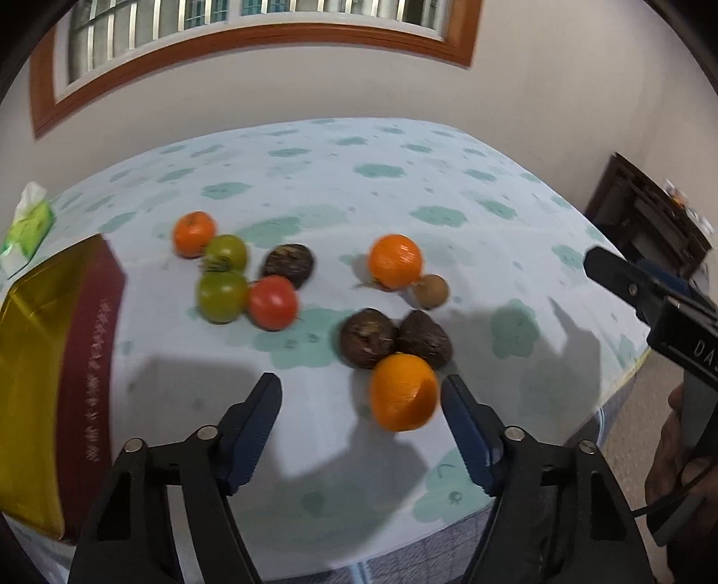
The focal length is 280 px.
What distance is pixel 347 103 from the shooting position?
2.185 ft

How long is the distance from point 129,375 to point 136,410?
0.028 meters

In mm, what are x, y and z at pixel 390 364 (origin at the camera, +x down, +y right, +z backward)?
(28, 14, -129)

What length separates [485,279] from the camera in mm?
223

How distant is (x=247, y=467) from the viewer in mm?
70

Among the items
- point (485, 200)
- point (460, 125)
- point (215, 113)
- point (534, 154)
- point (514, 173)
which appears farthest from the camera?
point (534, 154)

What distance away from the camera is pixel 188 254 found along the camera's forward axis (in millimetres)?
198

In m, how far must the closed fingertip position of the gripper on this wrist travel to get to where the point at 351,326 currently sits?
0.035

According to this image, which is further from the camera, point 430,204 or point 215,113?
point 215,113

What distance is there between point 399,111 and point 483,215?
661 millimetres

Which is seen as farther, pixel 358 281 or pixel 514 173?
pixel 514 173

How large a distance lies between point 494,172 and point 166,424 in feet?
1.848

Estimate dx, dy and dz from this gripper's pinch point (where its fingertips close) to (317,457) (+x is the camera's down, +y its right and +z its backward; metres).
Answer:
(0.044, -0.021, 0.006)

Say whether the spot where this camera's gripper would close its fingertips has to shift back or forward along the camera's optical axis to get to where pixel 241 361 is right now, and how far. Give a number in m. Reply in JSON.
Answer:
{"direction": "forward", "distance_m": 0.024}

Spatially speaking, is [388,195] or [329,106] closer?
[388,195]

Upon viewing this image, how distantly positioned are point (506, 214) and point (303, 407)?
331mm

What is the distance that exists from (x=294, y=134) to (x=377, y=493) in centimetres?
55.3

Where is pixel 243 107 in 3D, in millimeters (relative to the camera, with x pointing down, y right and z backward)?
(-554, -329, -580)

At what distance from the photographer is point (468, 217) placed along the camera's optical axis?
0.289m

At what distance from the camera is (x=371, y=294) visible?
0.653 feet

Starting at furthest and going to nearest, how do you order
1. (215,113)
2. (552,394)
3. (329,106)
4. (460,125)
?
(460,125) > (329,106) > (215,113) > (552,394)

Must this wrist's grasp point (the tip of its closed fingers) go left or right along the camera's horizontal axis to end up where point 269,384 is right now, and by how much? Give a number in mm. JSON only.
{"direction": "left", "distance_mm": 34}

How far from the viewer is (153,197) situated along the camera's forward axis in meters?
0.277

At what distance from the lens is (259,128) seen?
0.483 meters

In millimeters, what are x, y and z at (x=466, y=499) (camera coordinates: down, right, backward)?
(104, 56, -113)

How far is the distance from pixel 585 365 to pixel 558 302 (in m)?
0.069

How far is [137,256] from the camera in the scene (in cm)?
20.5
